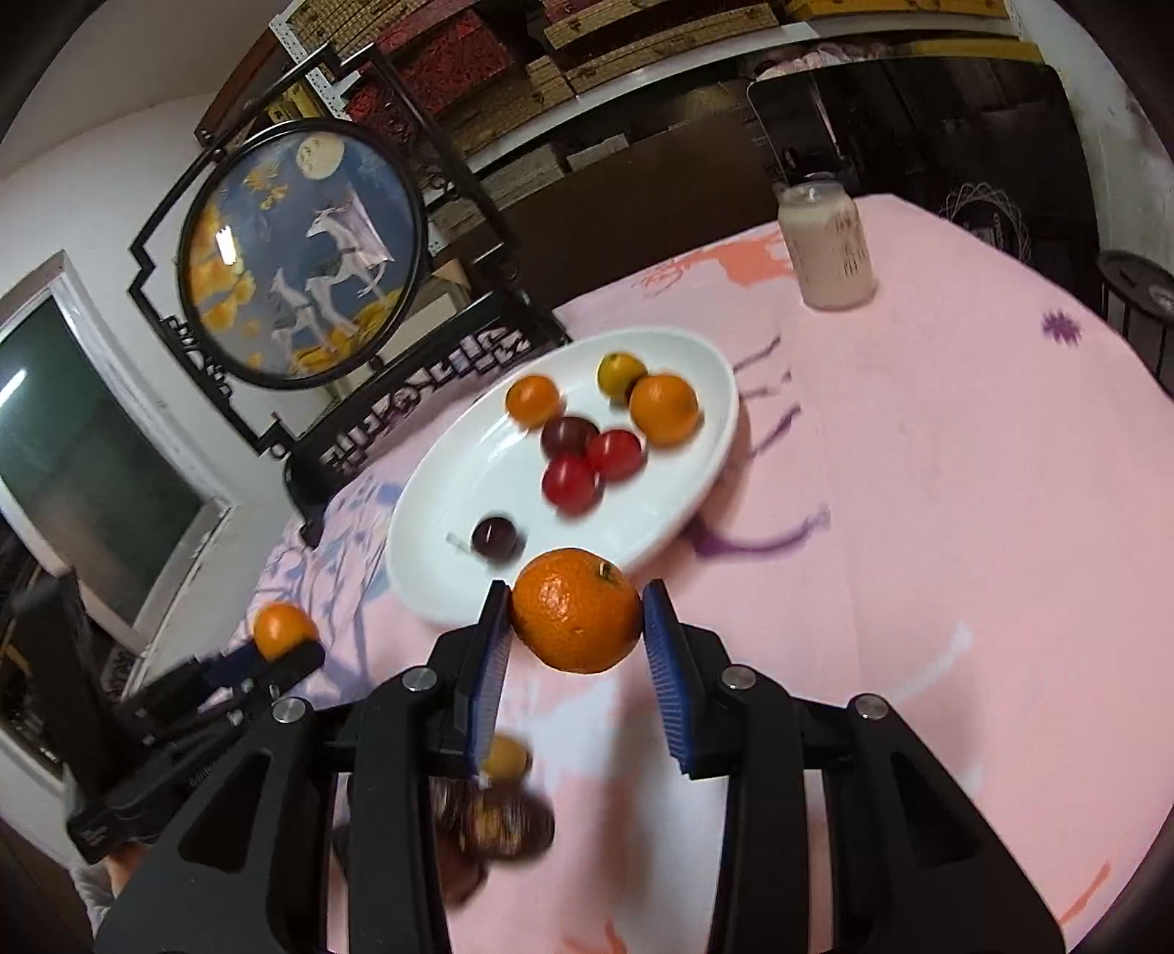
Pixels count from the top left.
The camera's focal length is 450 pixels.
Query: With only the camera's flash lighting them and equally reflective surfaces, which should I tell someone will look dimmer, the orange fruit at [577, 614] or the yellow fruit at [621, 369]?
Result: The yellow fruit
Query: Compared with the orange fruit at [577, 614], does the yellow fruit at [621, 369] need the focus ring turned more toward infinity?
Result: Yes
